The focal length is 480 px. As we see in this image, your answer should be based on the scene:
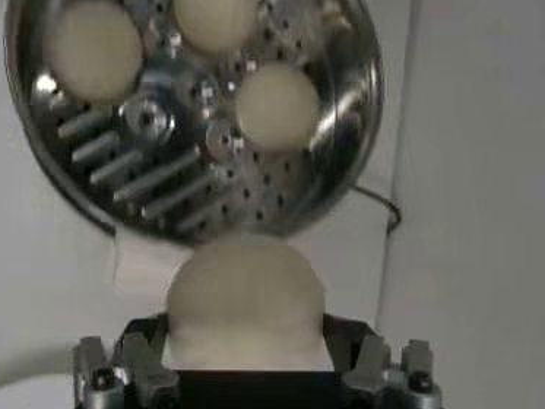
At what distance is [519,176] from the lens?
1.578 ft

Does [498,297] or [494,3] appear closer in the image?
[498,297]

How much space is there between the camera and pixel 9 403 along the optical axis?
438 mm

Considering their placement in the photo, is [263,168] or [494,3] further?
[494,3]

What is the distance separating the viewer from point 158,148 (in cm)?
40.5

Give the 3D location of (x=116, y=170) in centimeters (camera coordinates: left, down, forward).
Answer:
(13.1, -2.9, 38.9)

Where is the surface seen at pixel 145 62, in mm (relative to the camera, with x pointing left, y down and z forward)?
(112, -124, 411)

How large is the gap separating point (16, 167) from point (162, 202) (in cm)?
21.0

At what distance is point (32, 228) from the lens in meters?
0.490

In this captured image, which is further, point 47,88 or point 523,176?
point 523,176

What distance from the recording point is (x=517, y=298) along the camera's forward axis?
450mm

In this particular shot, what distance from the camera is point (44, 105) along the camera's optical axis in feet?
1.220

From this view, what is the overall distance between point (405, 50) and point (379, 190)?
0.214 m

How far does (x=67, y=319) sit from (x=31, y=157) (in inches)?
7.13

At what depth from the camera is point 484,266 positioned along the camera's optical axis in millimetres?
494

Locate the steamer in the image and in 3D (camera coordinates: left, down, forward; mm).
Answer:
[143,176], at (110, -24, 397)

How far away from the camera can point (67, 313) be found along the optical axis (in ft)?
1.605

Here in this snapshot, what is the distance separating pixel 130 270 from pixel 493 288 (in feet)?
1.126
